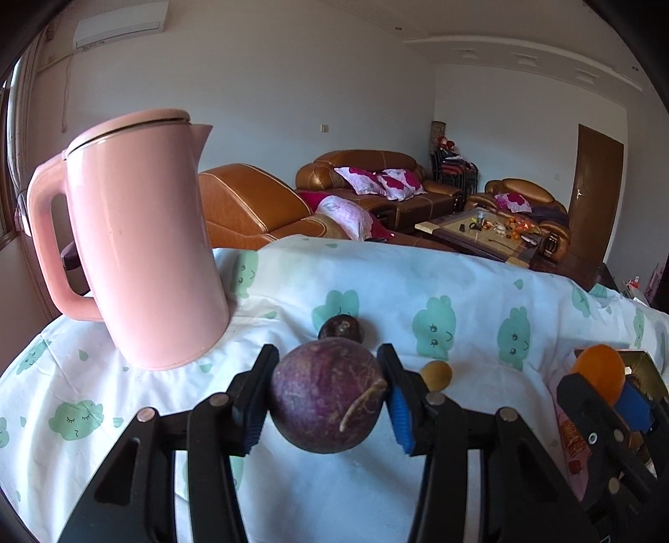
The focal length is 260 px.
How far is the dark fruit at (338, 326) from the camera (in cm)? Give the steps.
Physical span ≈ 3.5 cm
Edge pixels: (322, 325), (361, 329)
Span in pixels = √((361 - 322)² + (329 - 325)²) = 39 px
Depth = focal length · physical span / span in pixels = 260 · 3.5 / 39 = 23.3 cm
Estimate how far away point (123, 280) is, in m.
0.153
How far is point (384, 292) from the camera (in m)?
0.243
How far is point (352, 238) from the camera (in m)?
1.174
